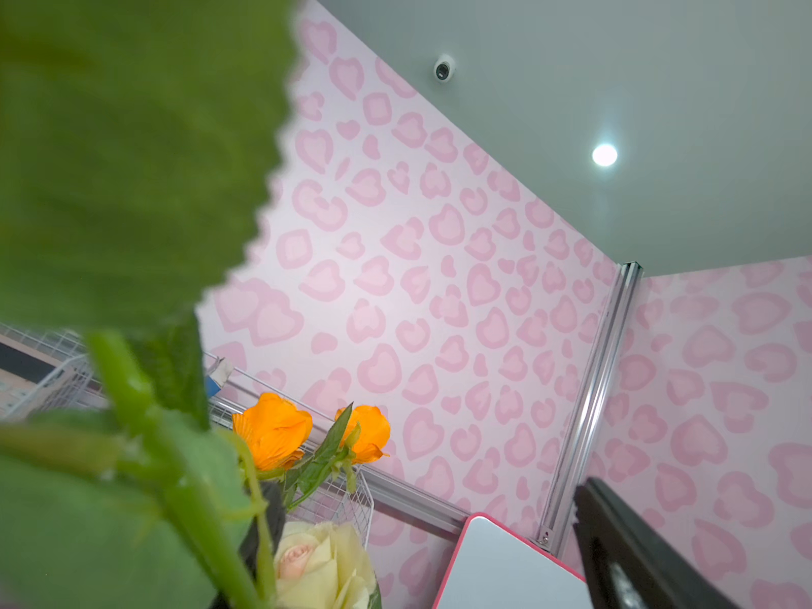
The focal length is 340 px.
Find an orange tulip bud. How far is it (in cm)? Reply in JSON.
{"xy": [272, 426], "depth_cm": 29.0}
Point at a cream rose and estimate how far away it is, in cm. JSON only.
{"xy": [323, 567], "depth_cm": 21.2}
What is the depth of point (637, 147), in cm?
50.5
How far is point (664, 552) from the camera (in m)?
0.07
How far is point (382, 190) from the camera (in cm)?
56.4
